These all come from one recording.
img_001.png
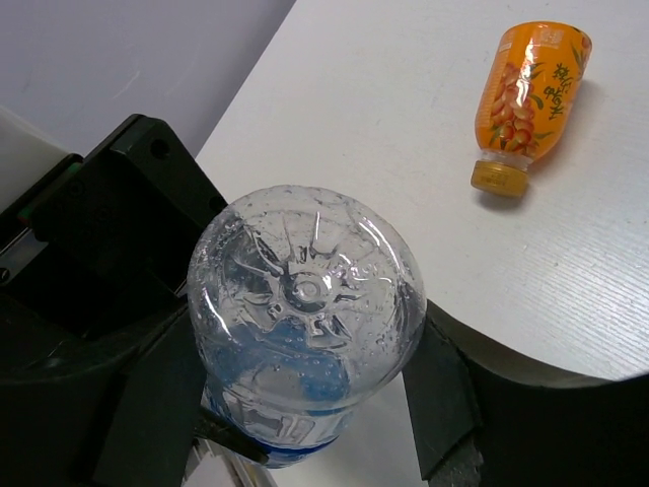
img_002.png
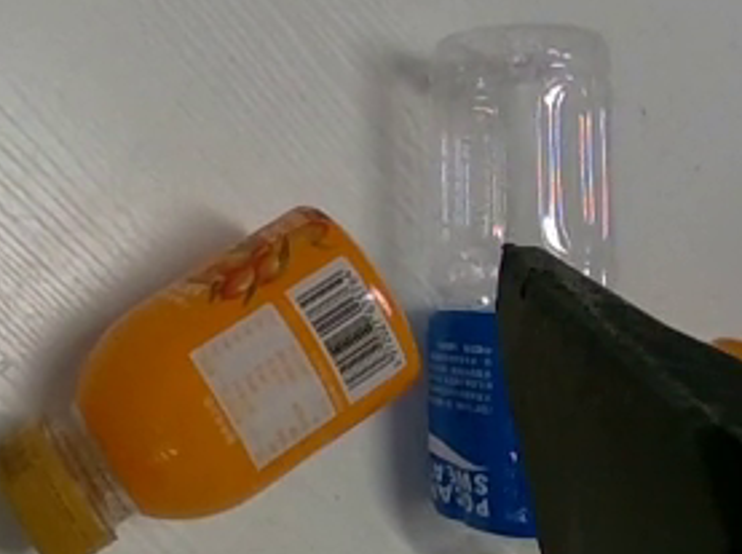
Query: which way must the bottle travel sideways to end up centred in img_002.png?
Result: right
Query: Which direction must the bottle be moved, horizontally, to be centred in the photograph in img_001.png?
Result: left
